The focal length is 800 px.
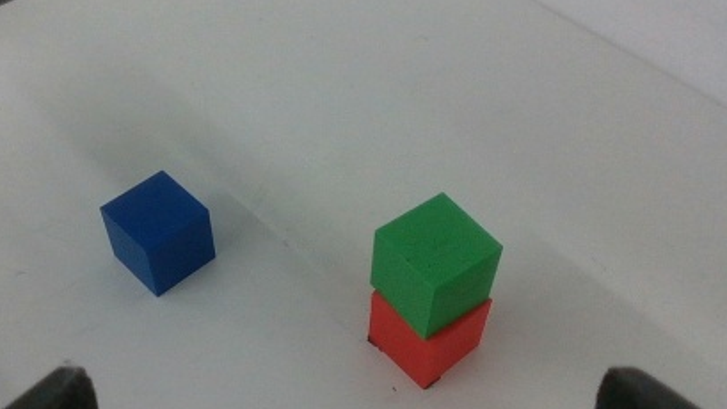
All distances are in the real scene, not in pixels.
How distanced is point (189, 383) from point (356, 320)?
4.43 inches

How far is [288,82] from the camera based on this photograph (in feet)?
2.186

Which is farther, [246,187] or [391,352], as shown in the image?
[246,187]

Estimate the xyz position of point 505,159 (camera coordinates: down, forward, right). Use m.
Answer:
(-0.034, 0.625, 0.108)

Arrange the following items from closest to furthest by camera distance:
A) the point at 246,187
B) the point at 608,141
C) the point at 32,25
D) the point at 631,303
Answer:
the point at 631,303 < the point at 246,187 < the point at 608,141 < the point at 32,25

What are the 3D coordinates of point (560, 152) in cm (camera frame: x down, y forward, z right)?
(-4.0, 63.6, 15.1)

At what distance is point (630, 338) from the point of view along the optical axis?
0.524m

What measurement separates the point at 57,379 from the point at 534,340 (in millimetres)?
441

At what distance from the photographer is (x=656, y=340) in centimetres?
52.4

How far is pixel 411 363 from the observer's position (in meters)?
0.478

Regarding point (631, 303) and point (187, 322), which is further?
point (631, 303)

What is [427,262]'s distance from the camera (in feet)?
1.373

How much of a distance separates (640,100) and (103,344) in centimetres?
46.6

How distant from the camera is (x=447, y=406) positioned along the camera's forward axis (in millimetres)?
480

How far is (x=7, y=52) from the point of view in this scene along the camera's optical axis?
26.42 inches

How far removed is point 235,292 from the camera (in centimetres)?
52.2

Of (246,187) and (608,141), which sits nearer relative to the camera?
(246,187)

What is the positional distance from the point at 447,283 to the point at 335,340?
0.386 ft

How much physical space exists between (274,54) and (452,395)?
1.130ft

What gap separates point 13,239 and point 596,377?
393mm

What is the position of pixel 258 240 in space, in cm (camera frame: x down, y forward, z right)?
(2.5, 55.3, -7.3)

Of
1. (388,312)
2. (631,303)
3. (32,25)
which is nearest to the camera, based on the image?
(388,312)

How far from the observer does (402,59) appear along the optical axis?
0.699 meters
